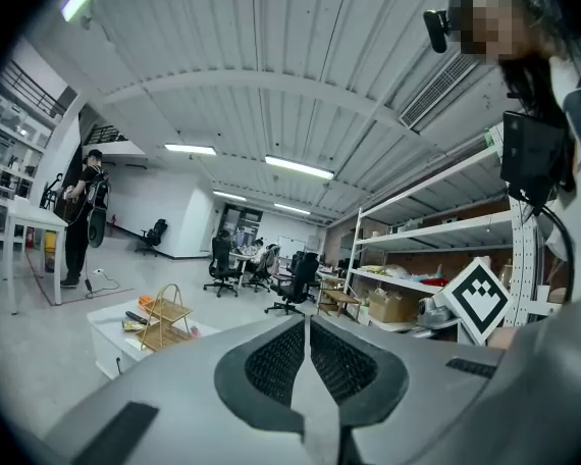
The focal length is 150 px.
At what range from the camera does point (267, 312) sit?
231.5 cm

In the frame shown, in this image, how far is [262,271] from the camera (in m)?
3.543

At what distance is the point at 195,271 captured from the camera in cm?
359.6

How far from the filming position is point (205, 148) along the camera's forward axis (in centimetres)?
243.1

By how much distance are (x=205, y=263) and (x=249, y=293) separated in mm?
2753

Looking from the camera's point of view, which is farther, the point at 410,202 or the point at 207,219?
the point at 207,219

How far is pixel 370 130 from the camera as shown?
67.82 inches

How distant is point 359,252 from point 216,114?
3.178m

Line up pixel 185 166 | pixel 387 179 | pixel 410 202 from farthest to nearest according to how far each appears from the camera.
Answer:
pixel 185 166, pixel 387 179, pixel 410 202

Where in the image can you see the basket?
[166, 317]

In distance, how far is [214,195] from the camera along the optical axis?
5.719 m

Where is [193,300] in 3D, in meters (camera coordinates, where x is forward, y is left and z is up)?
(2.051, 1.499, -1.006)

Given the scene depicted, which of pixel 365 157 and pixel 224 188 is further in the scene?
pixel 224 188

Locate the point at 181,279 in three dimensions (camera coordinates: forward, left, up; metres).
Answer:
(2.742, 2.211, -0.926)

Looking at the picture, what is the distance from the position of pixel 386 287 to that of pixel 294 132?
2778 mm

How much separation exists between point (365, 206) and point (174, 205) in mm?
5450

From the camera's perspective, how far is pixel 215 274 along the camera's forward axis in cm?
255.9

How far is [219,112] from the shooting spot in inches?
80.76
